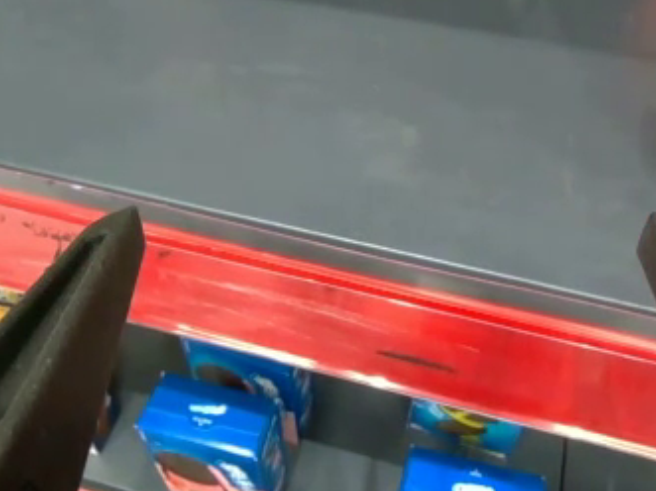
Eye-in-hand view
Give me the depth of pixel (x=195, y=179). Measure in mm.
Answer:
202 mm
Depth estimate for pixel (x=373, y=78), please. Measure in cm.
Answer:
23.5 cm
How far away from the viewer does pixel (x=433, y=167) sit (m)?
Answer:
0.205 m
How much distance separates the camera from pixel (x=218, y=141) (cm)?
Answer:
21.3 cm
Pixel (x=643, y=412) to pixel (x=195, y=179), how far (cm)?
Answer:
14.4 cm
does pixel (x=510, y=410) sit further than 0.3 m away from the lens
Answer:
no
